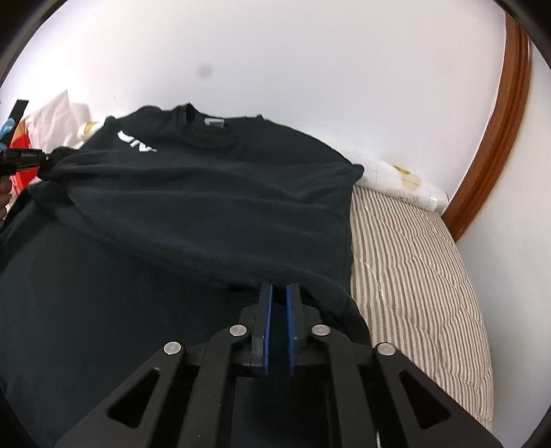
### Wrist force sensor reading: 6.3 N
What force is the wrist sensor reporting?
6.3 N

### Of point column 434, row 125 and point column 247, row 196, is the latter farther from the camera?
Nope

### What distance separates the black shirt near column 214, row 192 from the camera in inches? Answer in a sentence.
The depth at the black shirt near column 214, row 192 is 8.4 inches.

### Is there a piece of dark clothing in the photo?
Yes, a dark garment is spread out in the photo.

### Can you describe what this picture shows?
A dark garment is spread out and partly folded over a striped surface, with a pale wall behind it and gripper parts in the foreground.

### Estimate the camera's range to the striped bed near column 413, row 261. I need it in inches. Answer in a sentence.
The image puts the striped bed near column 413, row 261 at a depth of 9.2 inches.

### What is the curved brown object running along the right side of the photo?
It looks like a curved wooden frame or trim.

